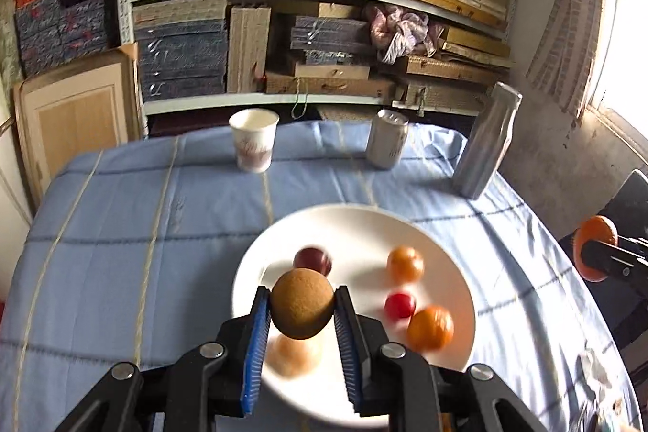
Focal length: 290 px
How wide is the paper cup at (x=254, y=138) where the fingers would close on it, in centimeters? Roughly 6.3 cm.
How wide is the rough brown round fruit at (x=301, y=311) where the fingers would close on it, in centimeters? Roughly 2.5 cm.
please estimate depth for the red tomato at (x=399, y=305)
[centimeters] Roughly 27.4 cm.
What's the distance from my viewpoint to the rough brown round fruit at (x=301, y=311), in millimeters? Roughly 109 mm.
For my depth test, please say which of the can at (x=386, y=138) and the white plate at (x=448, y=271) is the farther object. The can.
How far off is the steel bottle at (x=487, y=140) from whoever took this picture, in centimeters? Roughly 39.6 cm.
